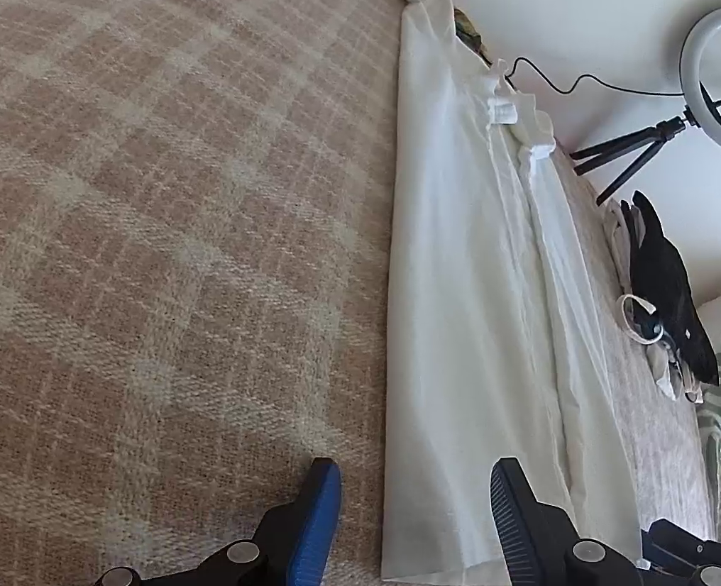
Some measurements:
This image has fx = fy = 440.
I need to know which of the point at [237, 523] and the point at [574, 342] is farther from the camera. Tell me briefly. The point at [574, 342], by depth.
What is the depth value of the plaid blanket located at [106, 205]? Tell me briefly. Close to 10.8 cm.
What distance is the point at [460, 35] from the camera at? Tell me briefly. Around 46.8 cm.
